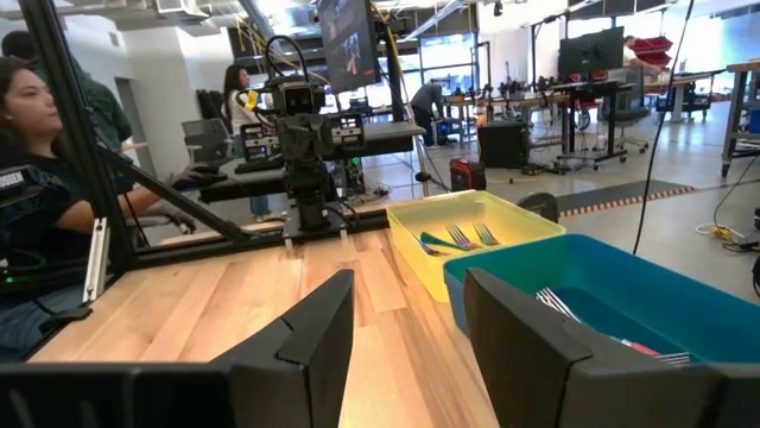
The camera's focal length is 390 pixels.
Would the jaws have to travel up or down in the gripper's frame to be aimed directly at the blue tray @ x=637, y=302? Move down.
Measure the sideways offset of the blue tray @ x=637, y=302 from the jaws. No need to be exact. Should be 10 in right.
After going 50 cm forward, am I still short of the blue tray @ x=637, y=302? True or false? false
